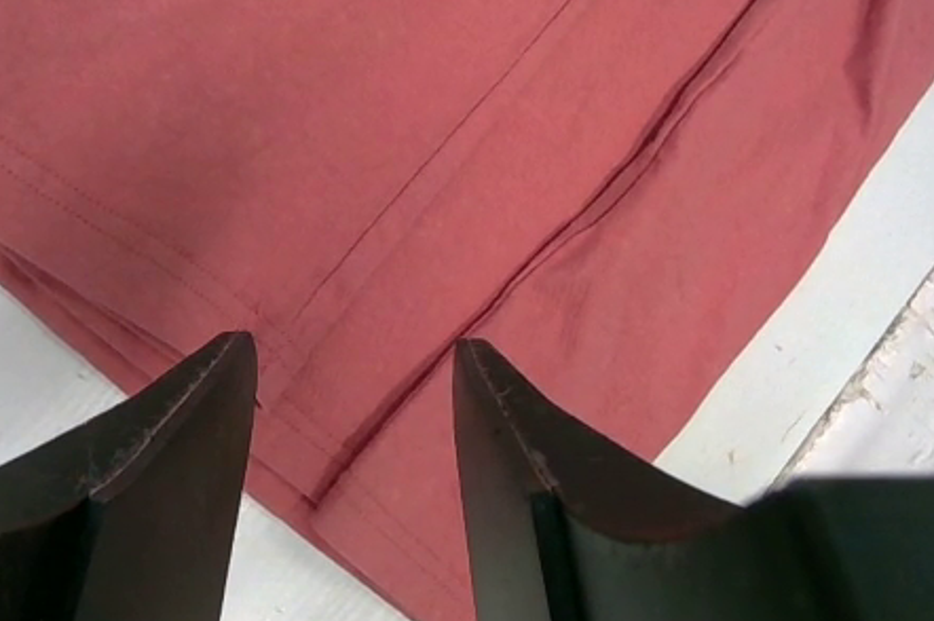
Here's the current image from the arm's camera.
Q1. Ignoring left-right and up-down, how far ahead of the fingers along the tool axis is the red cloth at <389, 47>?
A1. About 13.0 centimeters along the axis.

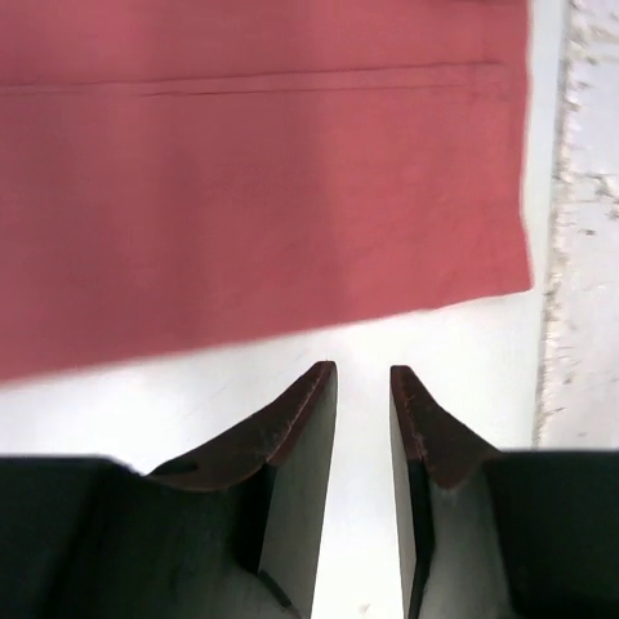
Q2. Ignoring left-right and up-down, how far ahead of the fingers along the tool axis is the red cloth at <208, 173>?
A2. About 12.8 centimeters along the axis.

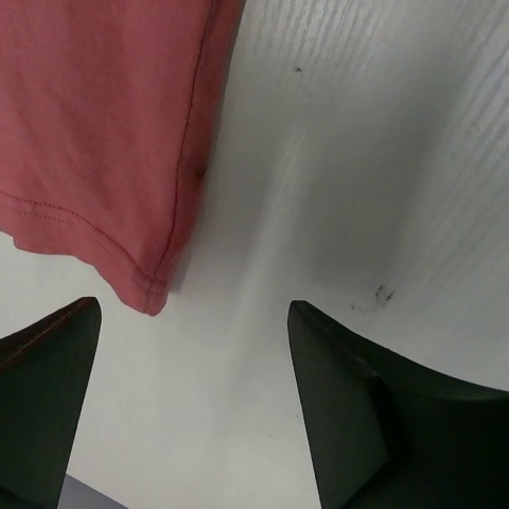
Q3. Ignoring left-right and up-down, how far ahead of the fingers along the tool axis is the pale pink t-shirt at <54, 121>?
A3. About 6.2 centimeters along the axis.

